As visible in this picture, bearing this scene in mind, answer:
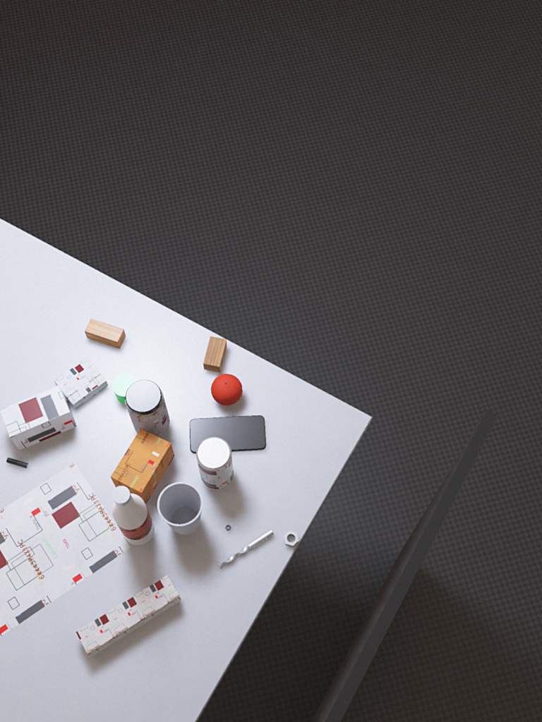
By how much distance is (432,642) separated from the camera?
93.17 inches

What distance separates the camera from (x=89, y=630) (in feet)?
5.074

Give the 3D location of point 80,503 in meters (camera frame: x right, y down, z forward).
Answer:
(-0.370, 0.277, 1.688)

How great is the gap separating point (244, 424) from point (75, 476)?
13.72 inches

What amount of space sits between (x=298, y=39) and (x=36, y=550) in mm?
2379

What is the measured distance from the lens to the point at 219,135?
311.9 cm

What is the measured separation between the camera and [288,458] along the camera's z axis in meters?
1.730

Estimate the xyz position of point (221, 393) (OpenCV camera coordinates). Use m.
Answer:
(-0.099, 0.064, 1.732)

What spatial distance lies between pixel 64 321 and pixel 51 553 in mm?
500

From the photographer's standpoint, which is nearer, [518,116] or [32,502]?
[32,502]

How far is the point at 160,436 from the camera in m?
1.742

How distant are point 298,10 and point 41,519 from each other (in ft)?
8.079

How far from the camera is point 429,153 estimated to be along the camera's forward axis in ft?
10.137

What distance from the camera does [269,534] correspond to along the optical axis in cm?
165.2

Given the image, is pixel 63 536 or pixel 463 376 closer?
pixel 63 536

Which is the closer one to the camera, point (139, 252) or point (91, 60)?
point (139, 252)

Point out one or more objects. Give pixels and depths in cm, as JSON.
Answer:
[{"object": "nut", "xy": [293, 534], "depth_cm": 165.3}, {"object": "can", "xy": [214, 462], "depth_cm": 159.7}]

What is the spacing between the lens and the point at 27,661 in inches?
61.47
